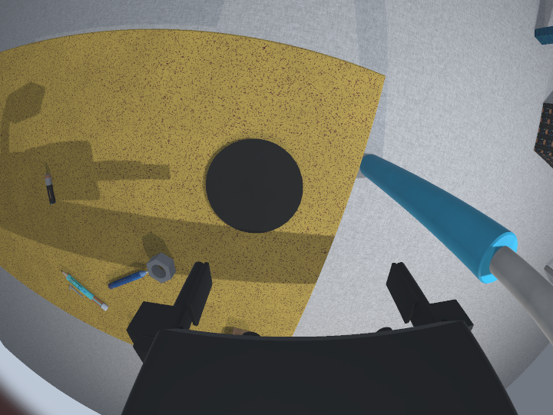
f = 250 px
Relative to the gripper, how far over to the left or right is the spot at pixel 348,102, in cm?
right 5.4
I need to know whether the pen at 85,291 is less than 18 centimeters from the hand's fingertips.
No.
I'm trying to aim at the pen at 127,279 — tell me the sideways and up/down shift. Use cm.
left 22.6, down 13.4
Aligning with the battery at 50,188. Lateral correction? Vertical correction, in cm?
left 34.4, up 0.1
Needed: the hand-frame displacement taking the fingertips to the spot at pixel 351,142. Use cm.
right 5.9, up 4.3, forward 15.0
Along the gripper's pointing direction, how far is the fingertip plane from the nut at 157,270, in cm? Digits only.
14.0
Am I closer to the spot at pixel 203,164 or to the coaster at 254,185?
coaster at 254,185
